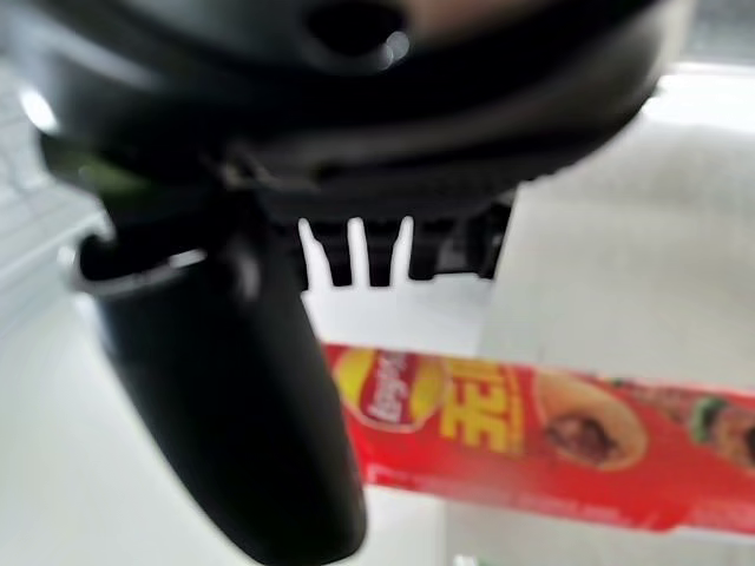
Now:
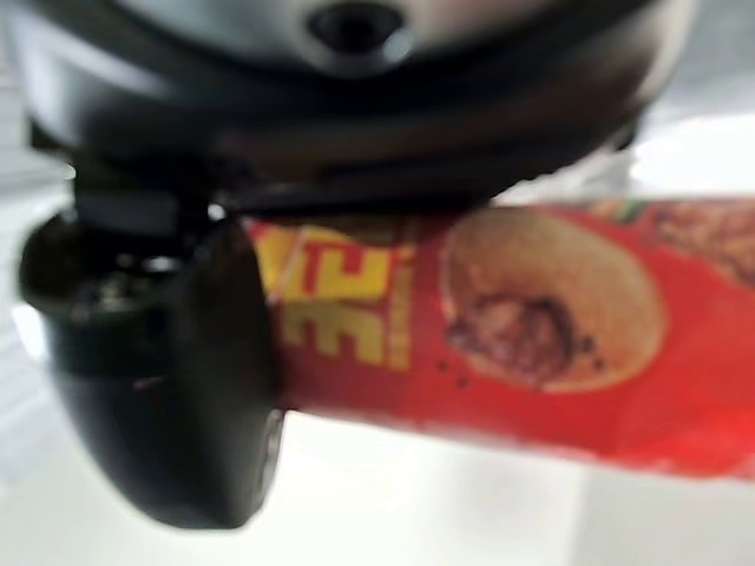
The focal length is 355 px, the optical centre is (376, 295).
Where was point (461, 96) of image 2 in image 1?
on the gripper
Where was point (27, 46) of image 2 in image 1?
on the gripper
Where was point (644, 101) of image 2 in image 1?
on the gripper
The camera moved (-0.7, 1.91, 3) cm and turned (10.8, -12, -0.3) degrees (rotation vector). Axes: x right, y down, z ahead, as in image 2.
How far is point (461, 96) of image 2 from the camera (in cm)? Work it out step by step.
In image 1: it moves with the camera, so can't triangulate
Estimated depth ~ 4.7 cm
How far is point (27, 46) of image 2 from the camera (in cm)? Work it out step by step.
In image 1: it moves with the camera, so can't triangulate
Estimated depth ~ 4.5 cm
